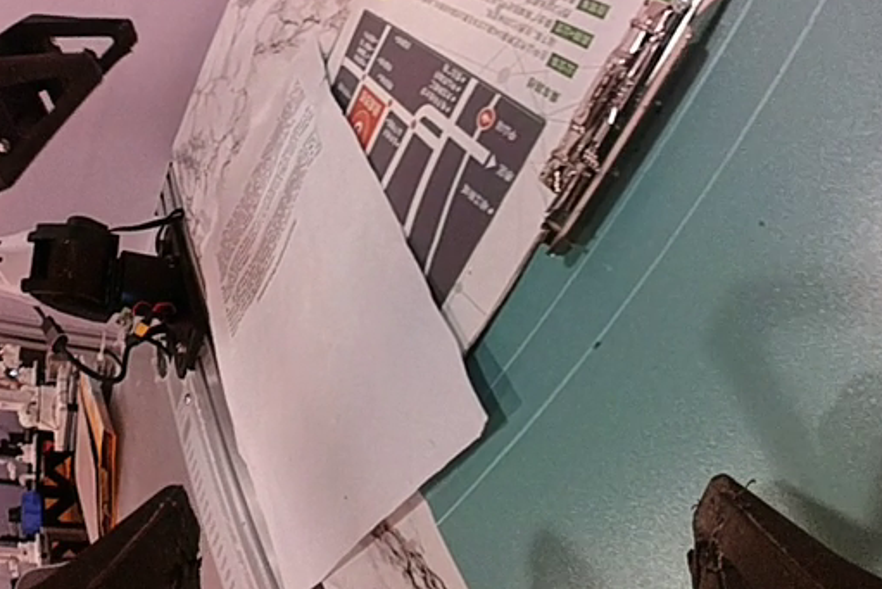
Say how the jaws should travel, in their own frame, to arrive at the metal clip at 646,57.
Right by 0.060 meters; up by 0.062 meters; forward by 0.105 meters.
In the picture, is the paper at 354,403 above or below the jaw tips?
Above.
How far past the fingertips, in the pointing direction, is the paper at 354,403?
Roughly 0.130 meters.
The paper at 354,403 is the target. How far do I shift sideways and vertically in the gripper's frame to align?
Left by 0.038 meters; down by 0.090 meters.
